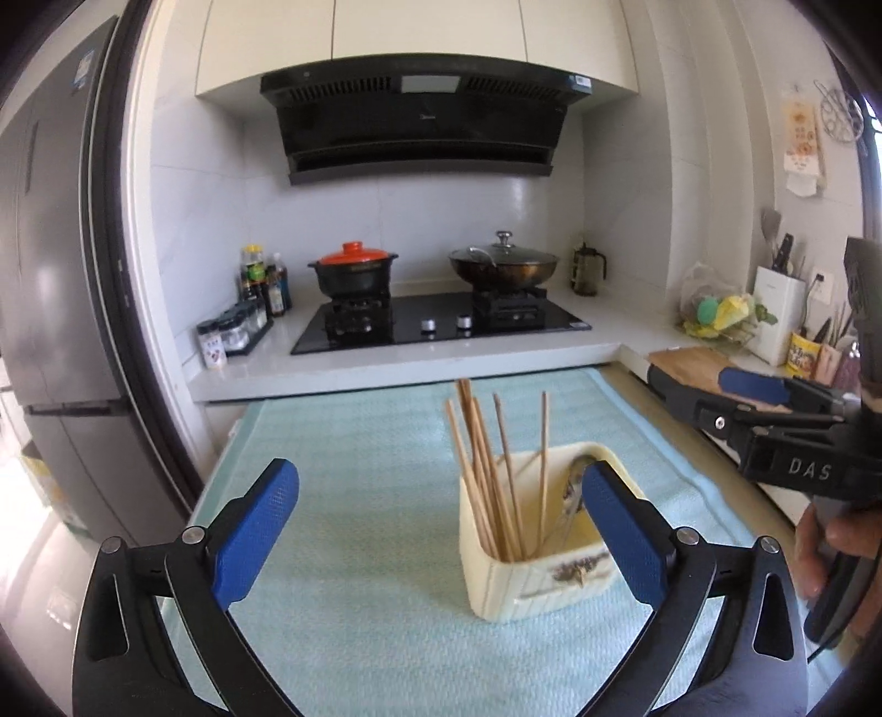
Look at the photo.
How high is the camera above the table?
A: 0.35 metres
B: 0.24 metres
A
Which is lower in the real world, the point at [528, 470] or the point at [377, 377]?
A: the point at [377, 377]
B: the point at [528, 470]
A
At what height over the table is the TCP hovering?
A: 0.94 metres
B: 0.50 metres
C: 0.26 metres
C
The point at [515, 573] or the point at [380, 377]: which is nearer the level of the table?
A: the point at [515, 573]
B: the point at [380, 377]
B
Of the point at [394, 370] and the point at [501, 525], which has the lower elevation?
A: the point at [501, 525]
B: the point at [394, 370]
B
